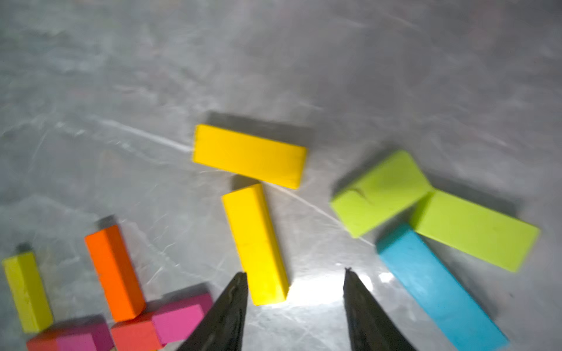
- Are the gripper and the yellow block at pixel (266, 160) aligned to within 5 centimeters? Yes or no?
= Yes.
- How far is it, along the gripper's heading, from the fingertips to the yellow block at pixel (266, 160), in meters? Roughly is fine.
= 0.08
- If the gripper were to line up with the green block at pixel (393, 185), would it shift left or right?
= right
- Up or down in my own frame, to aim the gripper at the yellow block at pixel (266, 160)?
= up
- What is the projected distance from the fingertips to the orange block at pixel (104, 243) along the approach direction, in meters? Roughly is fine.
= 0.08
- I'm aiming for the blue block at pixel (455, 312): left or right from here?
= right
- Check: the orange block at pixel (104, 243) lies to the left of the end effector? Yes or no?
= Yes.
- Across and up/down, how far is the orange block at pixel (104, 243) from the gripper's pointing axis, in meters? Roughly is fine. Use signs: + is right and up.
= [-0.19, -0.06]
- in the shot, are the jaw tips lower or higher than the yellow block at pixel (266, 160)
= Lower.
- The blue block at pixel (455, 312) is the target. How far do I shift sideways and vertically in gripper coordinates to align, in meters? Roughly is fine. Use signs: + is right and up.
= [0.11, -0.05]
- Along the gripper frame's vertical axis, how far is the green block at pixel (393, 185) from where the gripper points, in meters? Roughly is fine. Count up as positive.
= 0.02
